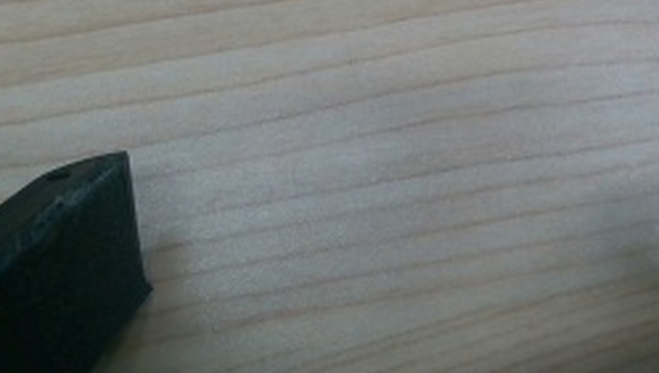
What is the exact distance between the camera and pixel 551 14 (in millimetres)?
119

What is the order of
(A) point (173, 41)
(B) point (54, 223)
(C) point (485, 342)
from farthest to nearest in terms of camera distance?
(A) point (173, 41) → (C) point (485, 342) → (B) point (54, 223)

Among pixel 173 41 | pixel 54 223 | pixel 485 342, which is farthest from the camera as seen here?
pixel 173 41

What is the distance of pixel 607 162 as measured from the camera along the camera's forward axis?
10.6 cm

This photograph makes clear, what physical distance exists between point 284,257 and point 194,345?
0.020 metres

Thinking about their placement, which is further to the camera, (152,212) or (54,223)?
(152,212)

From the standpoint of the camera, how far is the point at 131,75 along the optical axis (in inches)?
4.58

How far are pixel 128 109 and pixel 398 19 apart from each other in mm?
58

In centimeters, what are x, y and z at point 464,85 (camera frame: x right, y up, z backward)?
(2.7, 2.0, -11.3)

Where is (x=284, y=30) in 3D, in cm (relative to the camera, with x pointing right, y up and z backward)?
(-0.9, 3.3, -11.9)

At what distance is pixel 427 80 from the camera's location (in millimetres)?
114

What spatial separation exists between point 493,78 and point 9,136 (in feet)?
0.311

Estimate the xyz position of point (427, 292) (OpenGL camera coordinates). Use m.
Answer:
(0.017, -0.018, -0.098)

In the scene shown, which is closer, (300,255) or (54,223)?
(54,223)

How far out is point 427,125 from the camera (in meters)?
0.110

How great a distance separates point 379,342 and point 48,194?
54 millimetres

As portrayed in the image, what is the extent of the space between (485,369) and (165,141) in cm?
7.0

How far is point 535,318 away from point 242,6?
85mm

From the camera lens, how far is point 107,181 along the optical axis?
79 millimetres

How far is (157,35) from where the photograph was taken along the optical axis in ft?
0.393

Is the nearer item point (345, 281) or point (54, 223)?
point (54, 223)

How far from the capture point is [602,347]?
9.3 cm

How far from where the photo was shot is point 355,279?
0.099m
